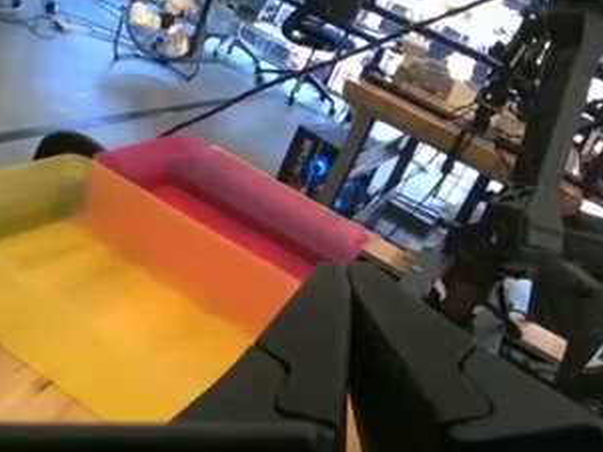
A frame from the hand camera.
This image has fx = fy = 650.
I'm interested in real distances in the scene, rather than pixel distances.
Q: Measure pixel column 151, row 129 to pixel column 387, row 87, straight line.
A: ~162cm
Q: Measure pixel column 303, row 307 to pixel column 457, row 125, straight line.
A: ~195cm
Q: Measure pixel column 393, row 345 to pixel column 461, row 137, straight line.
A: ~185cm
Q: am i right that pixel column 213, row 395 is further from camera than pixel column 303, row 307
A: No
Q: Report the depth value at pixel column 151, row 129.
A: ~335cm
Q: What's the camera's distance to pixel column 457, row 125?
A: ~195cm
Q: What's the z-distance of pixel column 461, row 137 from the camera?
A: ~185cm
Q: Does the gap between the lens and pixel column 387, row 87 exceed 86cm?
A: Yes
